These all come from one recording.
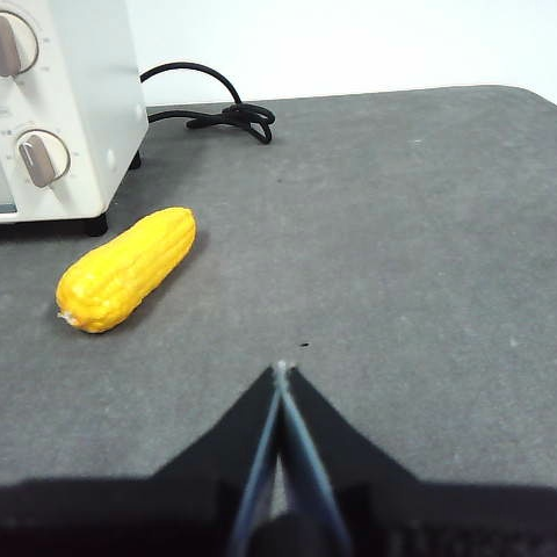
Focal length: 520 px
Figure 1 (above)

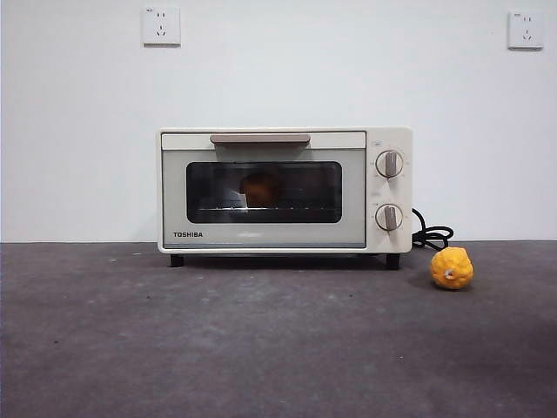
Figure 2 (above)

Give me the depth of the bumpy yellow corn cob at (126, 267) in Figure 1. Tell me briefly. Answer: 0.328 metres.
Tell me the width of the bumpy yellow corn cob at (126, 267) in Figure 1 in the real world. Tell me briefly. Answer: Around 0.042 metres, I'd say.
